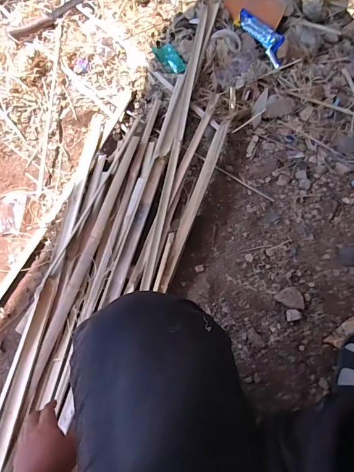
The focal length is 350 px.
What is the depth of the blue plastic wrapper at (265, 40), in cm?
97.5
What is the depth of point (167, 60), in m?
0.979
